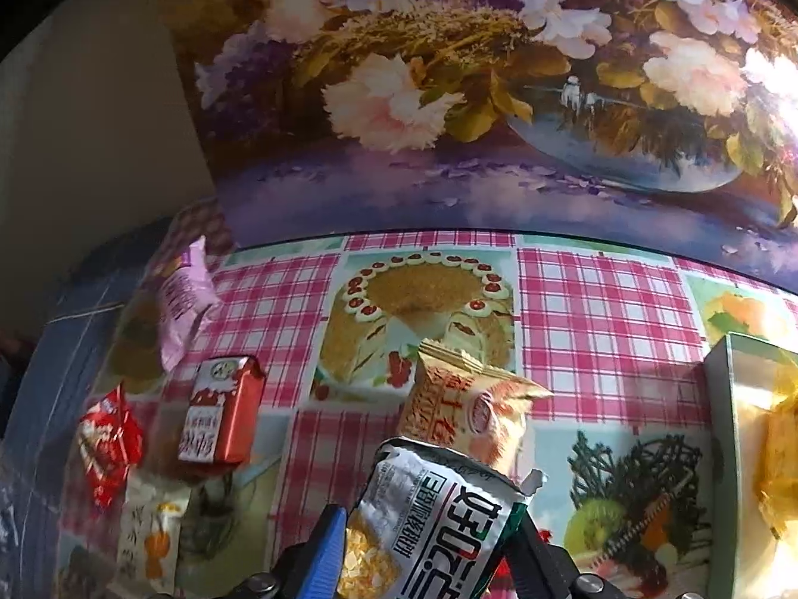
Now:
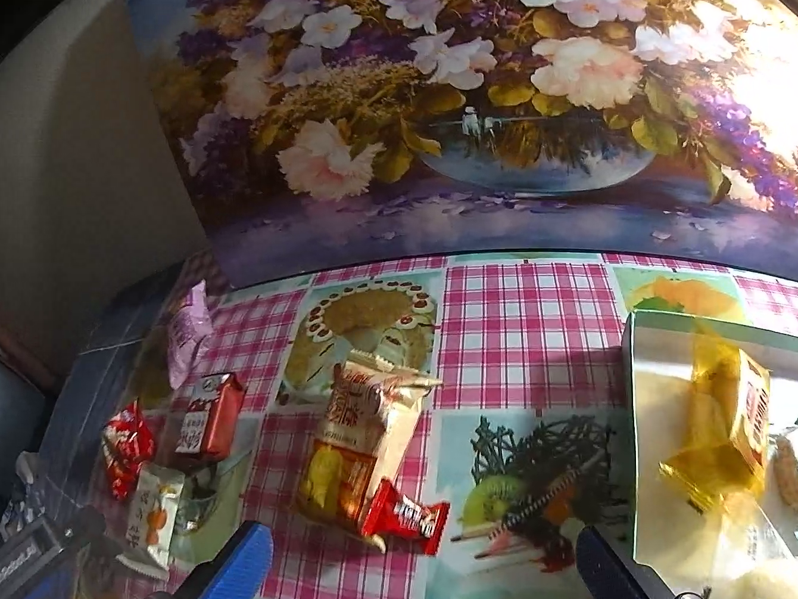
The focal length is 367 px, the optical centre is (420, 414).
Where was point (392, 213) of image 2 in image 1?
[458, 177]
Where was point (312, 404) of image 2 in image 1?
[365, 402]
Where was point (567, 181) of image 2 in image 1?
[657, 178]
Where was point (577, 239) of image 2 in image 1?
[654, 239]
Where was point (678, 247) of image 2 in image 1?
[741, 263]
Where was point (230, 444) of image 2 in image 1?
[251, 449]
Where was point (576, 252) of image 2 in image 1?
[649, 252]
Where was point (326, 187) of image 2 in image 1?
[381, 135]
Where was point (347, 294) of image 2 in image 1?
[396, 265]
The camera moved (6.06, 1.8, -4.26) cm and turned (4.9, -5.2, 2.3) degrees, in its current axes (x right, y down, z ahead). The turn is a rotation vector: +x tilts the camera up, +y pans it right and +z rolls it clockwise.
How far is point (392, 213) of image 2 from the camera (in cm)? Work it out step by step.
In image 1: (458, 177)
Lens distortion: too large to triangulate
Depth ≈ 25.6 cm
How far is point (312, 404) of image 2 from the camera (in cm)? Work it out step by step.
In image 1: (365, 402)
Lens distortion: small
Corrected for the turn = (365, 402) rotated by (-4.9, 5.2, -2.3) degrees = (399, 435)
Disparity in x = 399 - 312 = 87 px
Pixels from centre = 399 - 420 = -21 px
Depth = (focal length × move right - pixels from centre × move ahead) / disparity = (367 × 6.06 - (-21) × (-4.26)) / 87 = (2224.02 - 89.46) / 87 = 2134.56 / 87 = 24.5 cm
